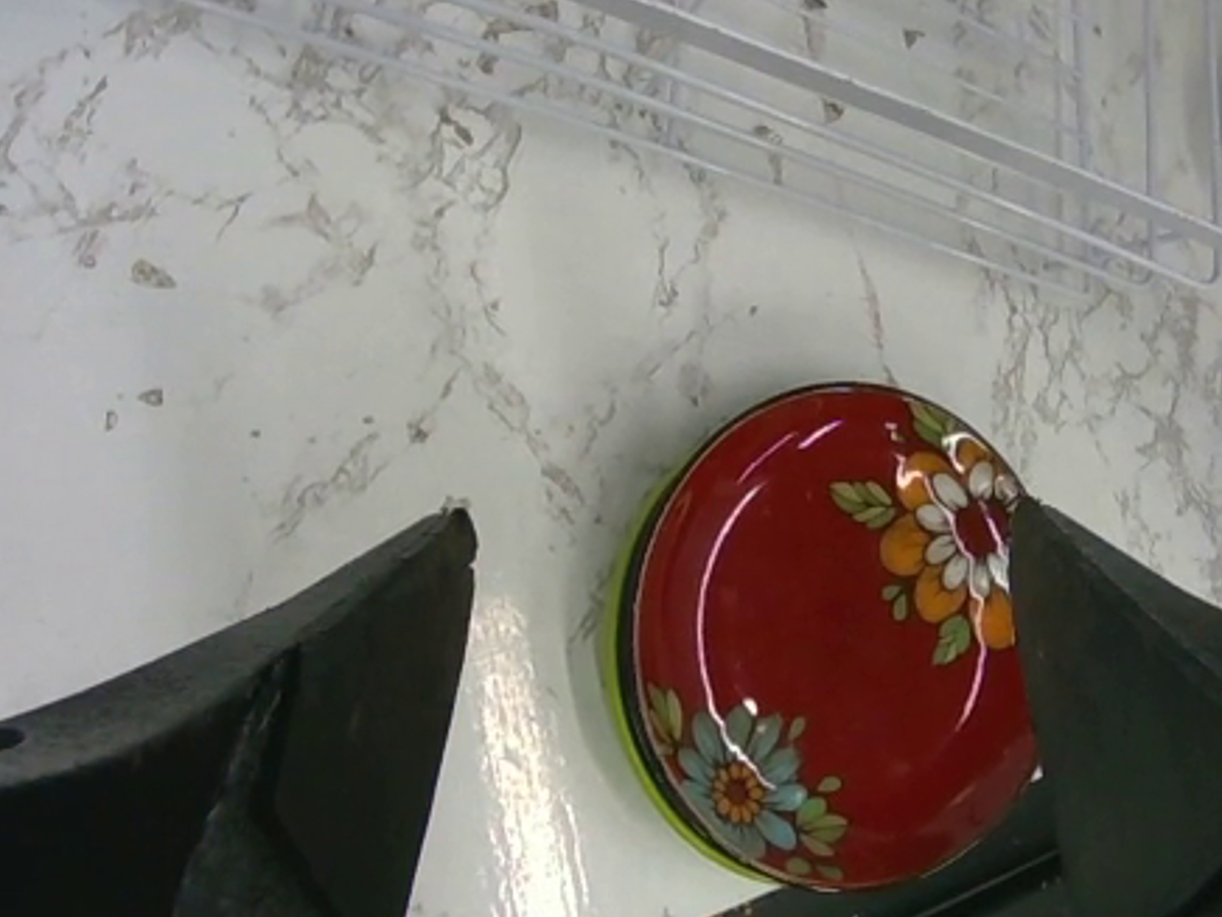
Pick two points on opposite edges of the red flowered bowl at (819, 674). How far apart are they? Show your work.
Physical size ~ 15.2 cm
Opposite edges: (804, 390), (836, 886)
Apparent size = sqrt((836 - 804)**2 + (886 - 390)**2) = 497 px
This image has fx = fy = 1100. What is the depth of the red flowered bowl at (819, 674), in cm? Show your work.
Depth = focal length * physical size / apparent size = 1100 * 15.2 / 497 = 33.6 cm
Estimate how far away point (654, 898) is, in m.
0.33
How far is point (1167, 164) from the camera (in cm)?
52.4
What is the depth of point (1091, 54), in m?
0.51
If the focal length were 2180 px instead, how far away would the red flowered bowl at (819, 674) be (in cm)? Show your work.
Depth = focal length * physical size / apparent size = 2180 * 15.2 / 497 = 66.7 cm
